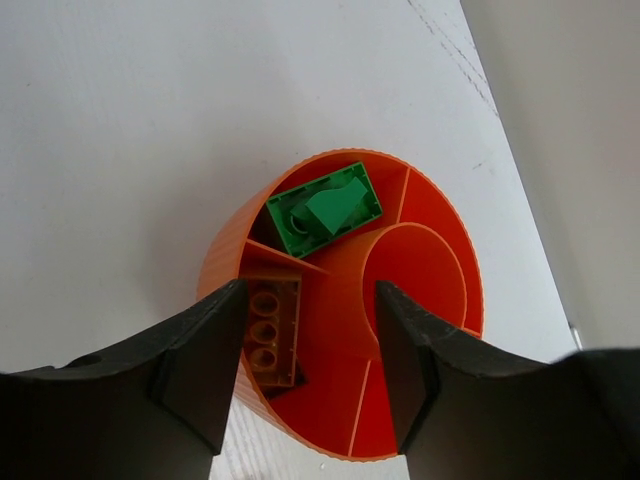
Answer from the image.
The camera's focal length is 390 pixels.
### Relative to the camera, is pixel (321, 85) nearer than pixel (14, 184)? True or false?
False

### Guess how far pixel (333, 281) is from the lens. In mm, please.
167 mm

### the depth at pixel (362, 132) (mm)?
322 mm

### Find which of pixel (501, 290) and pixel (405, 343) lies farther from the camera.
Pixel (501, 290)

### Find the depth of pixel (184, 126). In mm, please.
246 mm

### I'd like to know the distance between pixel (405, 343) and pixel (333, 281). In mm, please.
76 mm

